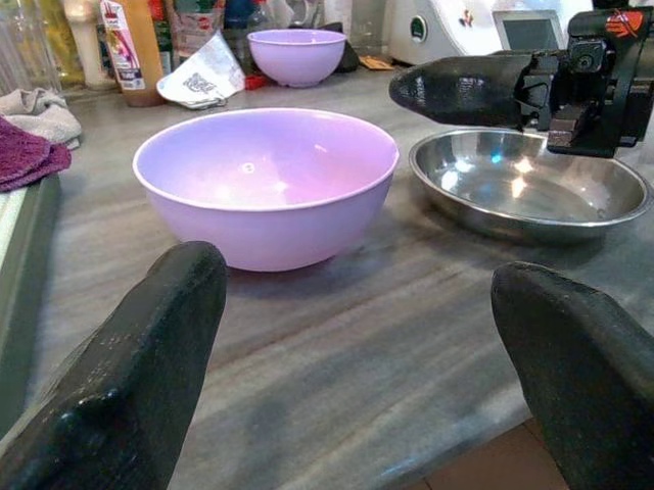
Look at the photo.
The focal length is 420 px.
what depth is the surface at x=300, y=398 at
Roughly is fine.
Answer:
roughly 167 mm
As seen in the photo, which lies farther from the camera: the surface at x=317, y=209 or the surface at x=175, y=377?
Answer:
the surface at x=317, y=209
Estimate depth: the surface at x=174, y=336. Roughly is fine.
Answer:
roughly 69 mm
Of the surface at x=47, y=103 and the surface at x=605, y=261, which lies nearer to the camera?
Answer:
the surface at x=605, y=261
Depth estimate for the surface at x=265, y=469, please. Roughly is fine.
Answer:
roughly 144 mm
